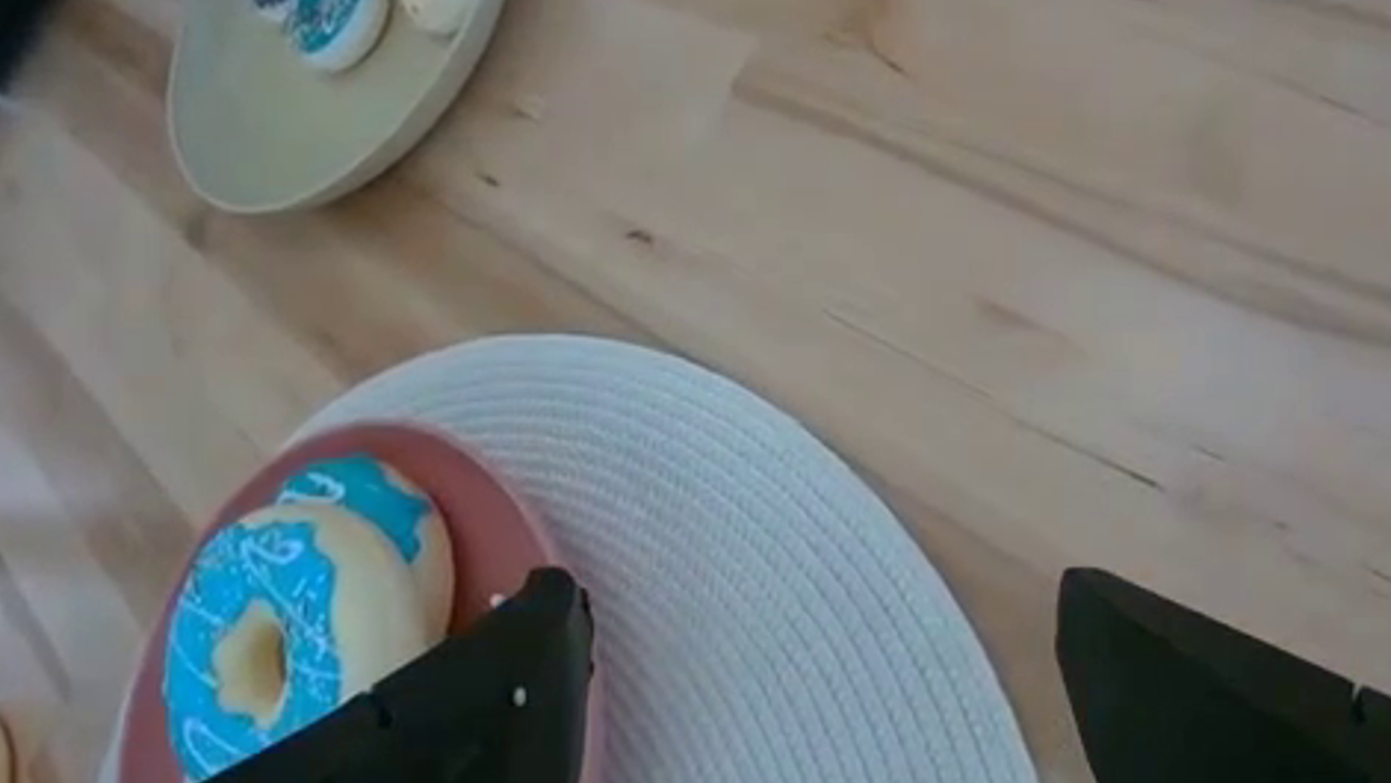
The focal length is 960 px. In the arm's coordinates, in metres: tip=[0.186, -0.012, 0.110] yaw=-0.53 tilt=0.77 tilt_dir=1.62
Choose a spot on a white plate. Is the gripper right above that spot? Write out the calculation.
White plate: at (290, 137)
Going straight down, the gripper lands at: (1043, 653)
Gap right in the image ≈ -0.291 m
Gap up in the image ≈ 0.219 m
Image right, in the arm's axes = (cos(yaw), sin(yaw)) = (cos(-0.53), sin(-0.53)) = (0.863, -0.506)
Image up, in the arm's axes = (-sin(yaw), cos(yaw)) = (0.506, 0.863)
Move = gap right * image right + gap up * image up = -0.291 * (0.863, -0.506) + 0.219 * (0.506, 0.863) = (-0.140, 0.336) m
New position = tip + move = (0.186, -0.012) + (-0.140, 0.336) = (0.046, 0.324) m
Distance to move = sqrt((-0.140)^2 + 0.336^2) = 0.364 m
Lined up (within 0.02 m)? 0.364 >= 0.02, so no
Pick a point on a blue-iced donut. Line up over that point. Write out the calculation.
Blue-iced donut: at (296, 624)
Going straight down, the gripper lands at: (1043, 653)
Gap right in the image ≈ -0.169 m
Gap up in the image ≈ 0.008 m
Image right, in the arm's axes = (cos(yaw), sin(yaw)) = (cos(-0.53), sin(-0.53)) = (0.863, -0.506)
Image up, in the arm's axes = (-sin(yaw), cos(yaw)) = (0.506, 0.863)
Move = gap right * image right + gap up * image up = -0.169 * (0.863, -0.506) + 0.008 * (0.506, 0.863) = (-0.142, 0.092) m
New position = tip + move = (0.186, -0.012) + (-0.142, 0.092) = (0.044, 0.080) m
Distance to move = sqrt((-0.142)^2 + 0.092^2) = 0.169 m
Lined up before the move (within 0.02 m)? 0.169 >= 0.02, so no
